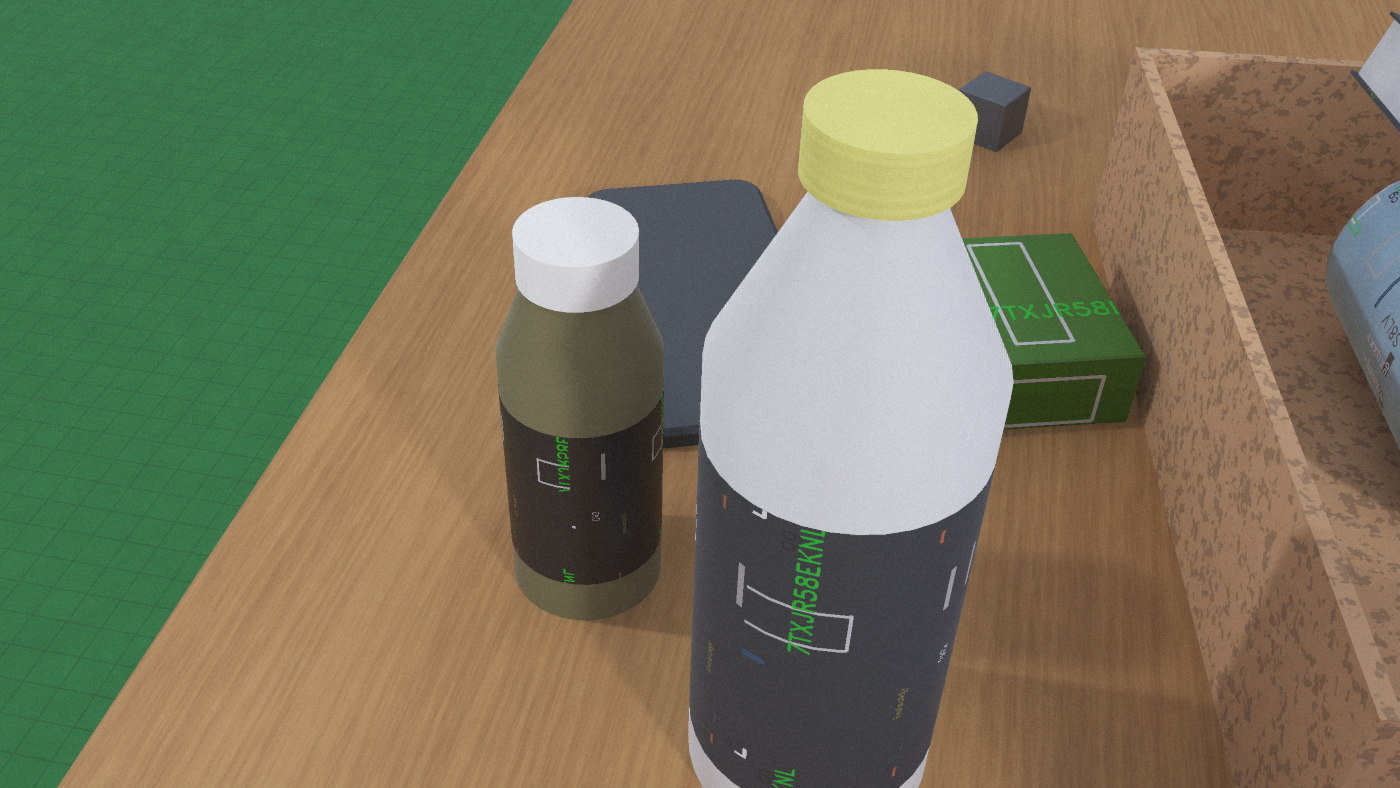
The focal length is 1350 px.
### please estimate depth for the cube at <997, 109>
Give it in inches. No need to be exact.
I'd estimate 23 inches.

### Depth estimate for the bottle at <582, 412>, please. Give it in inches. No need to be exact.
I'd estimate 13 inches.

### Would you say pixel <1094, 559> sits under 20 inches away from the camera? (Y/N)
Y

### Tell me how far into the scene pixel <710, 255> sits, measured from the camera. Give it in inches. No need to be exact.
The camera is 20 inches from pixel <710, 255>.

